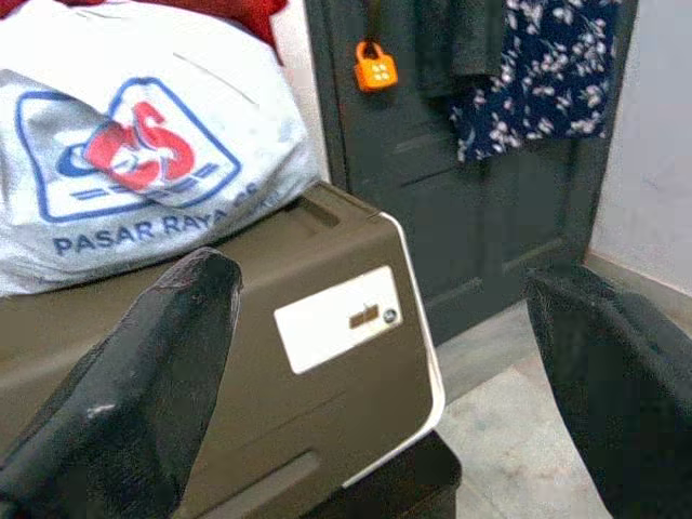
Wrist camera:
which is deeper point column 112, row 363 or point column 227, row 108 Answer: Point column 227, row 108
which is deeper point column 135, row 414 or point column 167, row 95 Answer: Point column 167, row 95
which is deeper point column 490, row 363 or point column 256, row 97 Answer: Point column 490, row 363
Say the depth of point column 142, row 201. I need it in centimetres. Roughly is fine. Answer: About 35 cm
